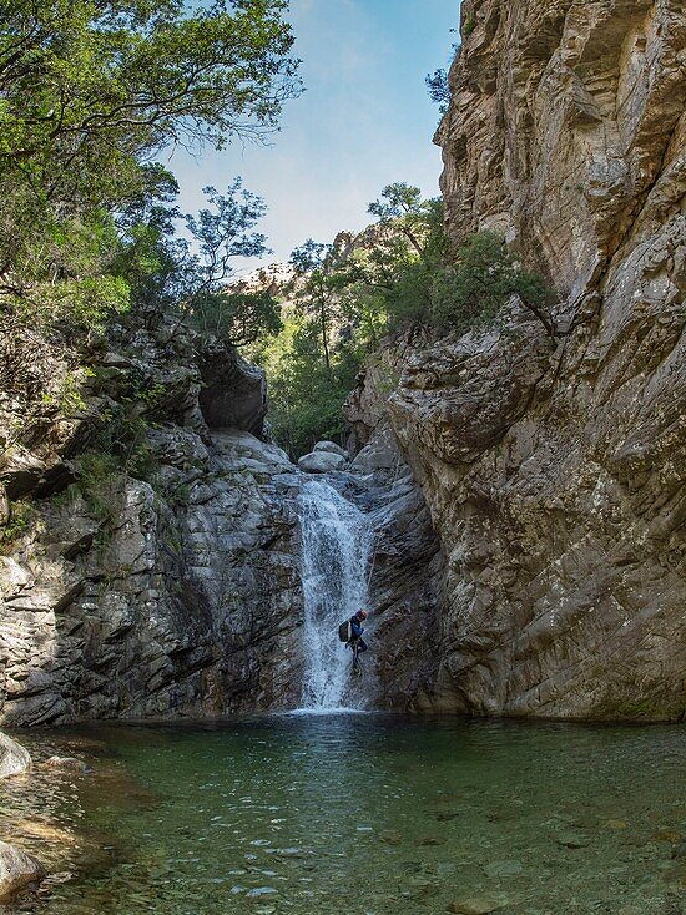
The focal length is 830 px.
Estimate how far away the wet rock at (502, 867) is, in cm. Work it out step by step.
Opposite edges: (483, 871), (522, 866)
Physical size ≈ 36.3 cm
Apparent size = √((522 - 483)² + (871 - 866)²) = 39 px
Distance = focal length · physical size / apparent size = 830 · 36.3 / 39 = 772.5 cm
